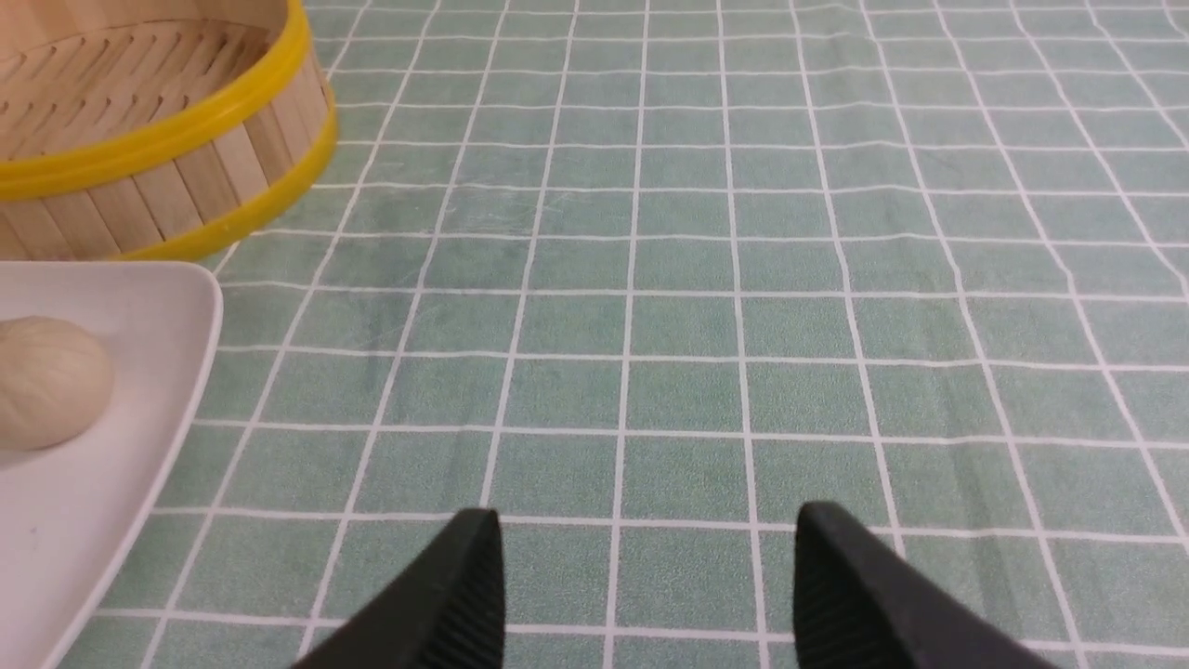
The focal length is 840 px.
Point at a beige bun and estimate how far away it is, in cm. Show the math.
Location: (47, 380)
Edges: (57, 318), (57, 445)
Apparent size = 445 − 318 = 127 px
Actual size ≈ 4.7 cm
Depth = focal length × actual size / apparent size = 840 × 4.7 / 127 = 31.1 cm
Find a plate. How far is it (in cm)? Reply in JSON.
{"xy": [139, 465], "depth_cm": 30.6}
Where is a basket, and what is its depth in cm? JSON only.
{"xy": [186, 140], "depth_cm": 36.6}
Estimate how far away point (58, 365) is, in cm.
30.2
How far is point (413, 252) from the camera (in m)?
0.397
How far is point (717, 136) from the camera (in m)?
0.456
